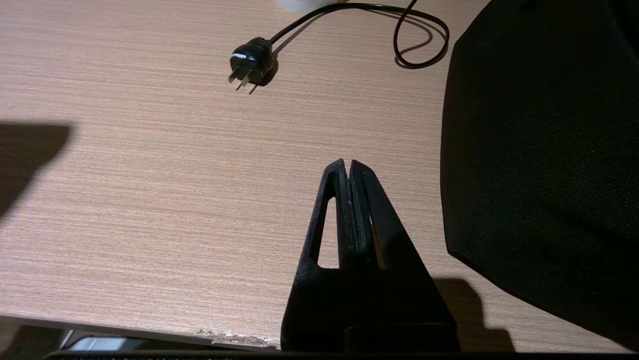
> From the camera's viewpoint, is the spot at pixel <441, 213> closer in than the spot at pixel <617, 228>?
No.
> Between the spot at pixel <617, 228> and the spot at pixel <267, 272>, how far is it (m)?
Approx. 0.156 metres.
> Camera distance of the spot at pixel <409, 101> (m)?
Approx. 0.266 metres.
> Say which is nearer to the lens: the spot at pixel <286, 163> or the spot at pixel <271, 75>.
The spot at pixel <286, 163>.
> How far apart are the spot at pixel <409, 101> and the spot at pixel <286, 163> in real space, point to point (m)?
Approx. 0.117 metres.
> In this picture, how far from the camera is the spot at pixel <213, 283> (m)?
Approx. 0.180 metres.
